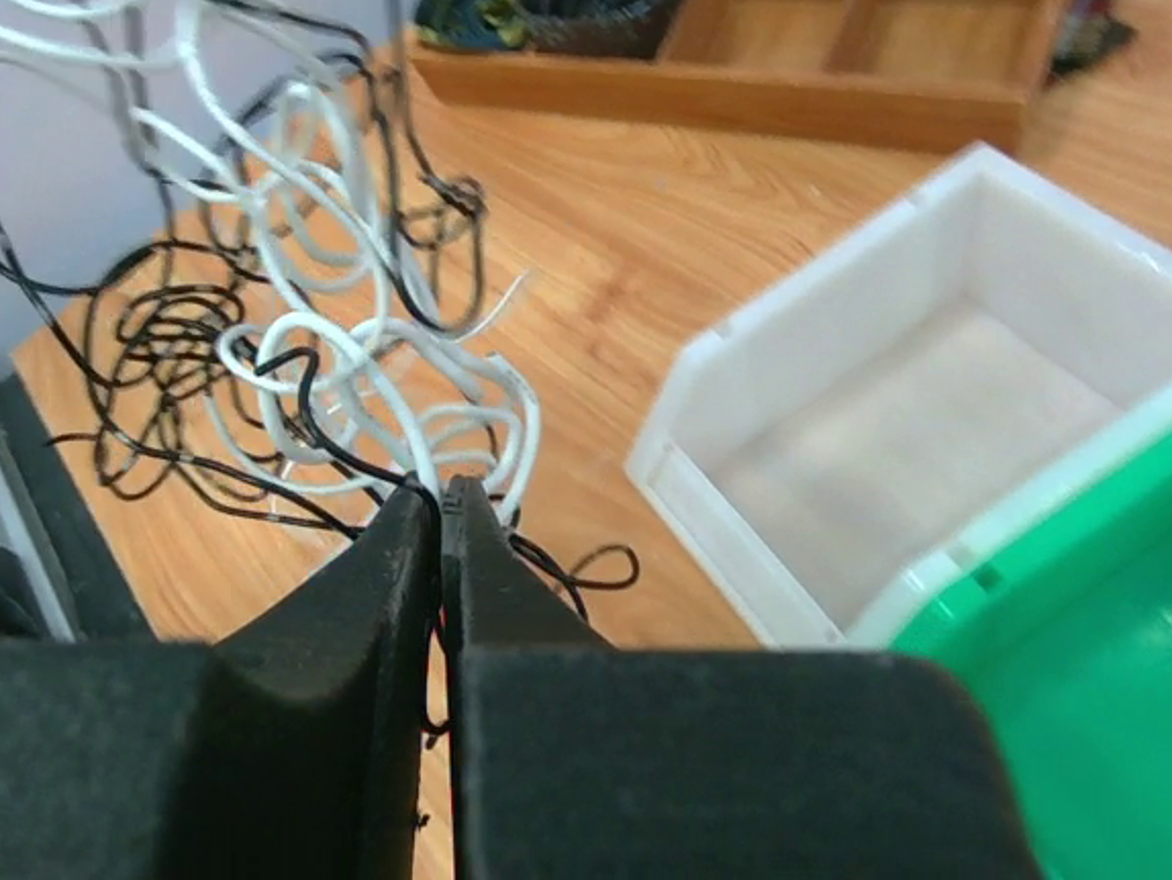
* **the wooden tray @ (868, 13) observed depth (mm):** 460
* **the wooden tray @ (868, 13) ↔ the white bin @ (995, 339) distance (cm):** 20.0
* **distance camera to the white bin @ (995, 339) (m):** 0.368
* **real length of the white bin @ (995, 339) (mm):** 183
